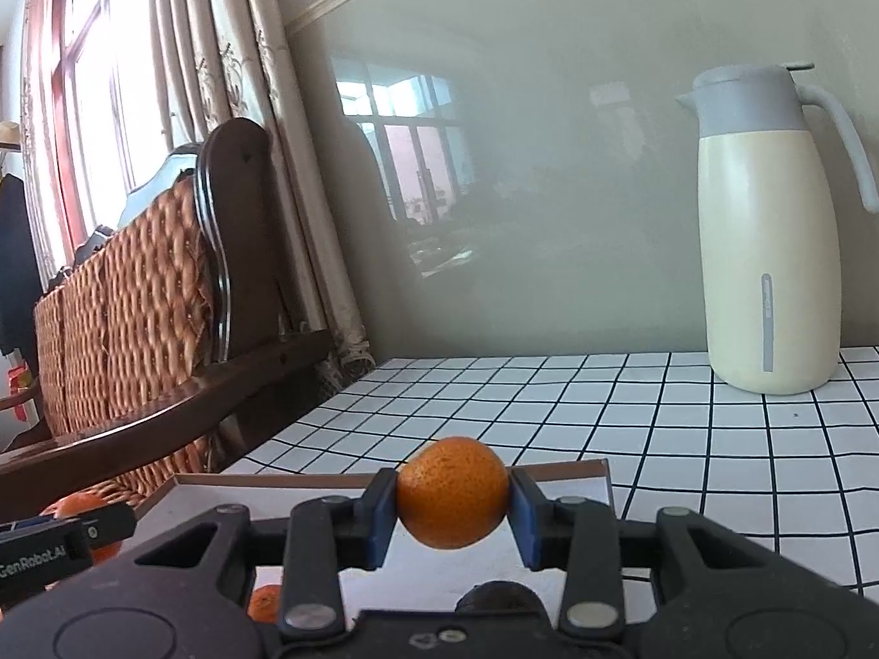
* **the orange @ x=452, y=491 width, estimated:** 3.2 centimeters
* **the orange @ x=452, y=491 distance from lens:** 12.2 centimeters
